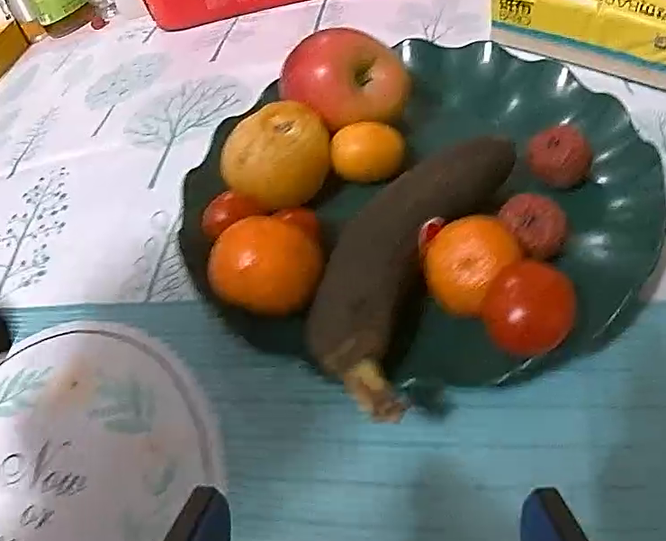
> Has the spot at pixel (247, 387) got more than 0.1 meters of space between it and the camera? True or false?
true
> i need the depth for the spot at pixel (363, 132)
Use m. Round it.
0.27
> Can you tell how far the spot at pixel (608, 231) is from the camera? Use m. Round it.
0.22
> At what distance from the camera does the spot at pixel (437, 479) appear? Use m. Round it.
0.19
> Compute the depth of the spot at pixel (217, 356) in camera coordinates. Use m. Round it.
0.25
> Say whether the spot at pixel (372, 139) is located less than 0.21 meters from the camera that shot this. True or false?
false
> Guess how far the spot at pixel (257, 227) is from the lens. Use m. Round it.
0.21
